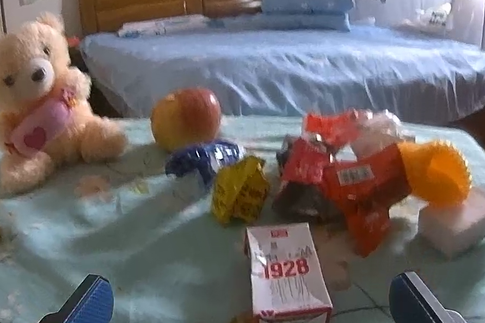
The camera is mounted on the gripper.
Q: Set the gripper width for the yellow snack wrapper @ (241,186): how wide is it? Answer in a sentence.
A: It measures about 50 mm.
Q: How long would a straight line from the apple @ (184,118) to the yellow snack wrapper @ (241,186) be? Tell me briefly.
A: Straight line: 154 mm.
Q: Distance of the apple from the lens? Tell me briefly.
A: 396 mm from the camera.
